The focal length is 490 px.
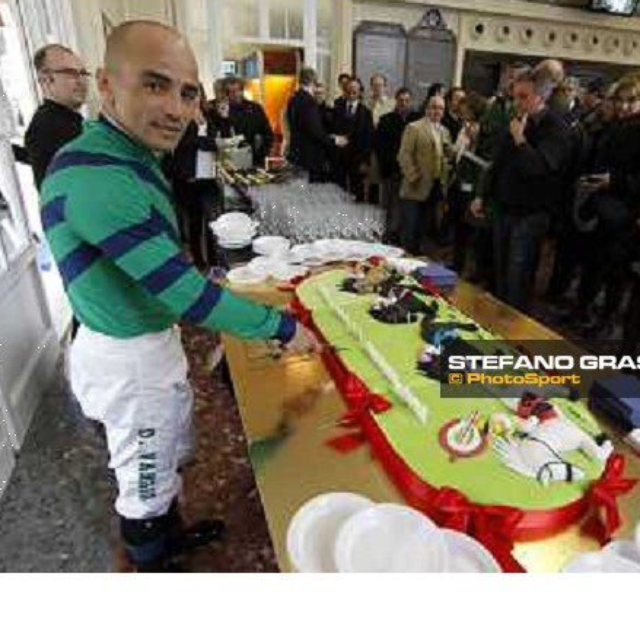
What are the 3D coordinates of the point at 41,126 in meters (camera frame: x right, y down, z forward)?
(-1.01, -0.71, 1.81)

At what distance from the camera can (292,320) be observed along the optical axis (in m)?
1.10

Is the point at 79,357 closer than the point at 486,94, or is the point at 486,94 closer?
the point at 79,357

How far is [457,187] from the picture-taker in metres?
3.42

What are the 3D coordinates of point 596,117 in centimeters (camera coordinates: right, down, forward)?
(197, -144, 326)

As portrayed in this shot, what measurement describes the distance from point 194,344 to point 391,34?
17.1ft

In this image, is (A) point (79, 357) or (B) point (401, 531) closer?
(B) point (401, 531)

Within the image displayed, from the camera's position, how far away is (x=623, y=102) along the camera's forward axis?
2.81 meters

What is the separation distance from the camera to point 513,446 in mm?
963

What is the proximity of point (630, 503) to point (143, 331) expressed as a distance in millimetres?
1014

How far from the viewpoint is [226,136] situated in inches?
155

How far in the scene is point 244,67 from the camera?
6.76m

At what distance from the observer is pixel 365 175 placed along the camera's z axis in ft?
15.1

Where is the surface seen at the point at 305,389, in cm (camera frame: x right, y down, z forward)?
(-3, 16, 119)

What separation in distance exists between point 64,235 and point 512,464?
98cm

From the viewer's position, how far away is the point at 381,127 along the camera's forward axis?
13.3 ft

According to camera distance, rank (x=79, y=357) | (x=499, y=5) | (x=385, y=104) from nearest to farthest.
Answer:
(x=79, y=357), (x=385, y=104), (x=499, y=5)

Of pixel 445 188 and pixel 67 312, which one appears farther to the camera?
pixel 445 188

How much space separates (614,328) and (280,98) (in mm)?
5784

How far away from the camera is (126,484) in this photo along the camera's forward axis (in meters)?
1.22

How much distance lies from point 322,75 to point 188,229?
12.4 feet

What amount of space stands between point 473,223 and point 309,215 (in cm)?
123

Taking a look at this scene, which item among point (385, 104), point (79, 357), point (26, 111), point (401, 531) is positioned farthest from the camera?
point (385, 104)
